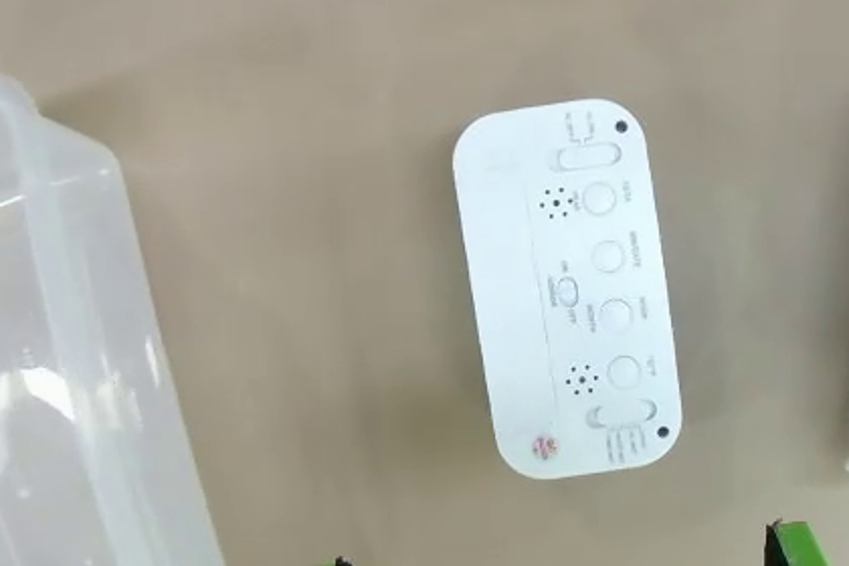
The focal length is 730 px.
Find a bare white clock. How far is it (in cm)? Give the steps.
Pixel: (567, 320)
Edges: (542, 105), (595, 473)
Size in the image = sqrt((595 - 542)**2 + (473 - 105)**2) = 372 px
Physical size ~ 13.5 cm
Depth = focal length * physical size / size in the image = 730 * 13.5 / 372 = 26.5 cm
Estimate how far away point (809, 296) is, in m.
0.304
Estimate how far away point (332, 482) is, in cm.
32.1
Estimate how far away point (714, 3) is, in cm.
28.7
